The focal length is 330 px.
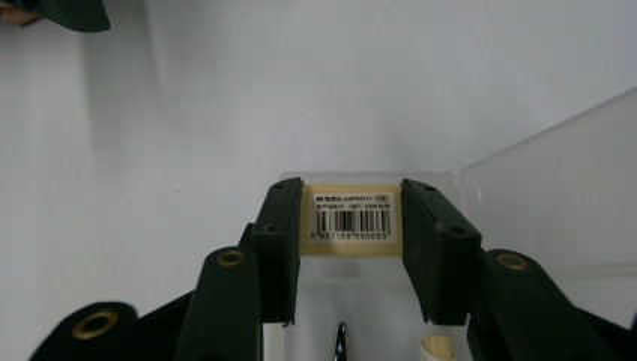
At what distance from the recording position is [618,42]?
0.576ft

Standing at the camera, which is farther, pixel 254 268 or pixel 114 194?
pixel 114 194

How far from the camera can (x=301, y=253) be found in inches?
3.29

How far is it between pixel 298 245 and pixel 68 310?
0.411 ft

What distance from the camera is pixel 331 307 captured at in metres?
0.14

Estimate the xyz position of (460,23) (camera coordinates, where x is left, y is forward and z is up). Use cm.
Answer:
(-8.2, 18.7, 9.0)

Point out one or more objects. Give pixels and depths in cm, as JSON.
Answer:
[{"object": "cream eraser", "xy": [353, 221], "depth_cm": 8.5}]

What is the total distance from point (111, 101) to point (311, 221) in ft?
0.51

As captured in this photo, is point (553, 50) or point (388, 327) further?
point (553, 50)

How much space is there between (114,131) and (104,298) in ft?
0.28

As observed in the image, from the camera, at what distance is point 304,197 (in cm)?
8.8

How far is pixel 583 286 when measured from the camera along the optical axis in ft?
0.44

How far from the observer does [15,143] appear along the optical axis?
0.17 meters

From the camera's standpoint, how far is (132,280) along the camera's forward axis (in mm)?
143

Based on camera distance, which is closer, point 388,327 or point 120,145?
point 388,327

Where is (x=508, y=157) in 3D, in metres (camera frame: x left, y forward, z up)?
(-0.091, 0.155, 0.011)

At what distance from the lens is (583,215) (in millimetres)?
143

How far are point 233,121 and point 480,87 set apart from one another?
13.0cm
